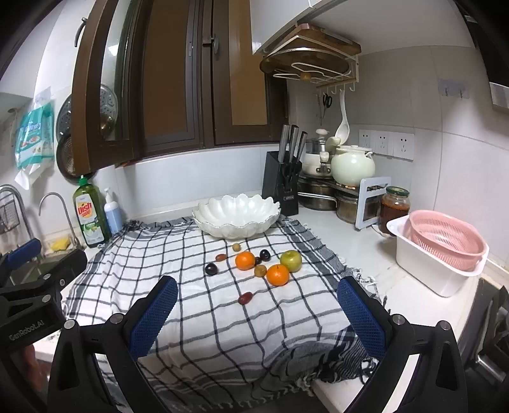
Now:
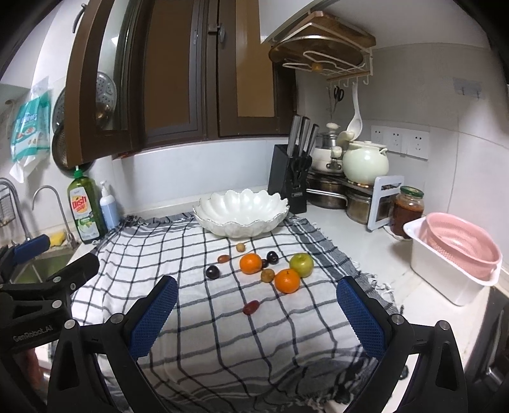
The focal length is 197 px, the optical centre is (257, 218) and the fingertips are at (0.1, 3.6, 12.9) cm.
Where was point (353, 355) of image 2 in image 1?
[336, 338]
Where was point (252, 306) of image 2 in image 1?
[246, 297]
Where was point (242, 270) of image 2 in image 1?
[238, 267]
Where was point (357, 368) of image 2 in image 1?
[340, 350]
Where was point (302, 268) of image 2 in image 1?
[291, 264]
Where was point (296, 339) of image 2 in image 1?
[285, 324]
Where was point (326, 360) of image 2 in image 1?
[312, 343]
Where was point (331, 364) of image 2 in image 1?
[316, 346]
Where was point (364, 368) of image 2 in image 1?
[346, 350]
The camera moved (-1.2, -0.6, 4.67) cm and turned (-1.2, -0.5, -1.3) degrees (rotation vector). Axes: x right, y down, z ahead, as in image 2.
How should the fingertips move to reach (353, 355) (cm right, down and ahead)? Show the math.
Match in image 1: (336, 338)
Lens distortion: too large to triangulate
Estimated depth ≈ 19.5 cm
Right of the camera ≈ 13.1 cm
Down from the camera ≈ 18.6 cm
Offset = (right, down, depth) - fingertips = (13.1, 18.6, 19.5) - (0.1, 3.6, 12.9) = (13.0, 15.0, 6.6) cm
Between the fingers? no
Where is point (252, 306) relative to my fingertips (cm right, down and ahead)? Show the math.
Match in image 1: (246, 297)
Lens distortion: too large to triangulate
Estimated depth ≈ 29.7 cm
Right of the camera ≈ -0.8 cm
Down from the camera ≈ 14.3 cm
Offset = (right, down, depth) - fingertips = (-0.8, 14.3, 29.7) - (0.1, 3.6, 12.9) = (-0.9, 10.7, 16.8) cm
Between the fingers? no
